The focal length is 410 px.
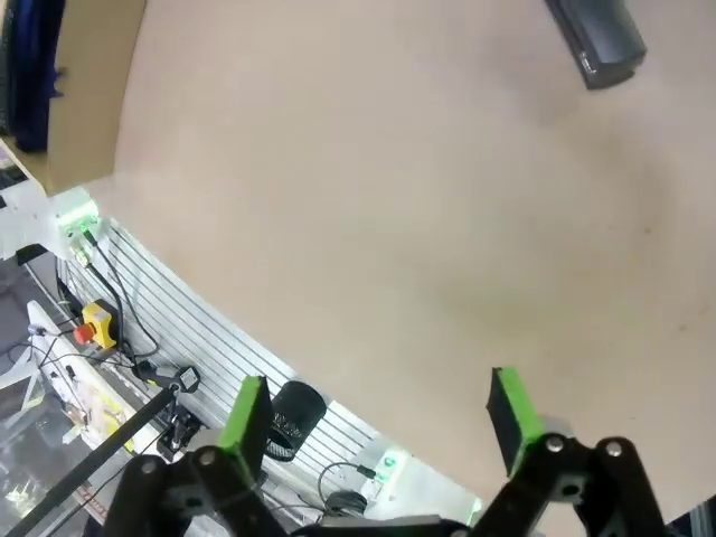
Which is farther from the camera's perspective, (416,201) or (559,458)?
(416,201)

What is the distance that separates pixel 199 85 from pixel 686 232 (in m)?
0.375

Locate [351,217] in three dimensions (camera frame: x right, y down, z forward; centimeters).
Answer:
(-0.5, -4.2, 28.7)

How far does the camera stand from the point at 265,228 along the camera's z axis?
0.321 m

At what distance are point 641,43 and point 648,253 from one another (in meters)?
0.136

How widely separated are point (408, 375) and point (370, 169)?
17.0 cm

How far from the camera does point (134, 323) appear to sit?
2.435ft

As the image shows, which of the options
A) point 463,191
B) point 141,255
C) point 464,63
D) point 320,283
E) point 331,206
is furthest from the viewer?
point 141,255

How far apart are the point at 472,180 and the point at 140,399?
83.0cm

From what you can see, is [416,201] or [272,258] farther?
[272,258]

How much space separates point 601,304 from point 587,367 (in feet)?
0.174

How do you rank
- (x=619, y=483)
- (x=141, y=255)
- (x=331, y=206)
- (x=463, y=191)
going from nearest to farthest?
(x=619, y=483) < (x=463, y=191) < (x=331, y=206) < (x=141, y=255)

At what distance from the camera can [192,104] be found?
11.79 inches

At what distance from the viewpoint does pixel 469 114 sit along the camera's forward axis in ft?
0.739

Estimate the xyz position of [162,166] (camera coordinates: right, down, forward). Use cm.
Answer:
(-18.6, -10.4, 34.1)

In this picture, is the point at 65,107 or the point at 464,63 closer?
the point at 464,63

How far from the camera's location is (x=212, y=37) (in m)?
0.266

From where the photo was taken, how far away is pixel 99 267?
69.7cm

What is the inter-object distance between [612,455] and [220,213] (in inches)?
12.95

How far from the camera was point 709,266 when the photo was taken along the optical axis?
0.638 ft

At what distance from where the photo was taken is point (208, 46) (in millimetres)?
271

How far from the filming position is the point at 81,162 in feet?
1.070

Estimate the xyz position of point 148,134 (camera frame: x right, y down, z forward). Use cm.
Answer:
(-20.2, -13.5, 33.3)
